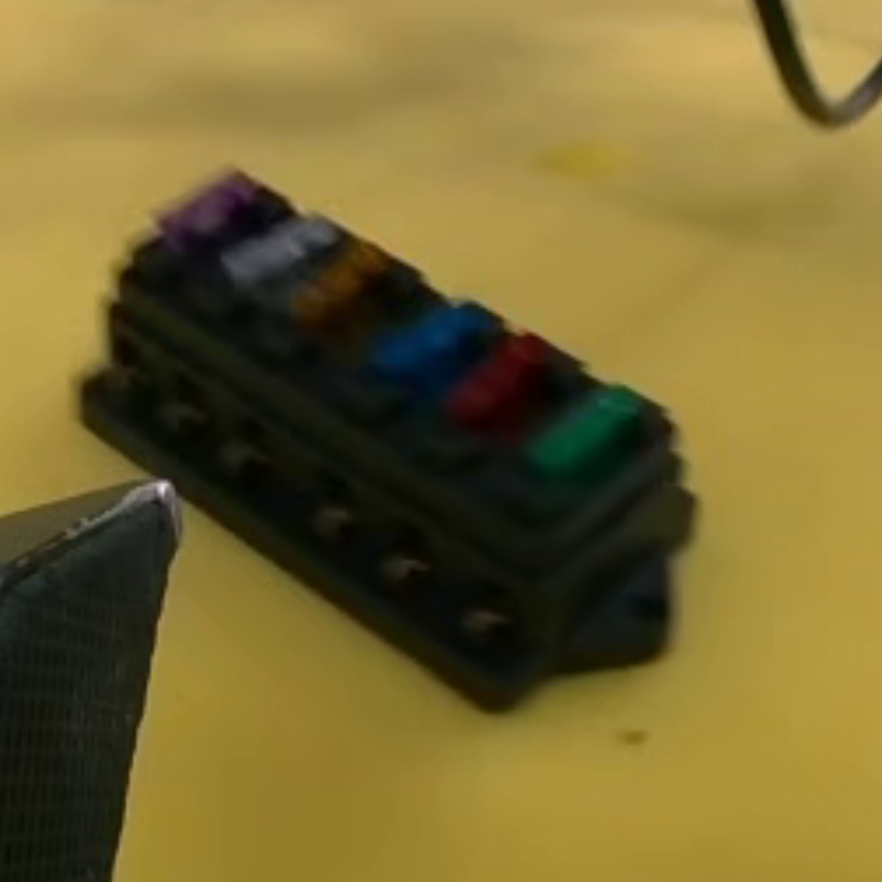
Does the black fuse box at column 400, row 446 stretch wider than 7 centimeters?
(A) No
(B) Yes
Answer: (A)
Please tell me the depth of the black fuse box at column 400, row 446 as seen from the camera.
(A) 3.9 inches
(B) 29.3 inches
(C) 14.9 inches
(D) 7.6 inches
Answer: (D)
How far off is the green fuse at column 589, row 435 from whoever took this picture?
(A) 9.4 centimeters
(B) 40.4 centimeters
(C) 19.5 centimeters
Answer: (C)
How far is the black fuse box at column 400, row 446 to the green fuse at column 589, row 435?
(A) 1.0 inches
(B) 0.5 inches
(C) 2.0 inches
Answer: (A)
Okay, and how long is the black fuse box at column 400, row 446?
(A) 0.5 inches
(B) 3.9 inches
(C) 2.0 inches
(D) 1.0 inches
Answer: (B)
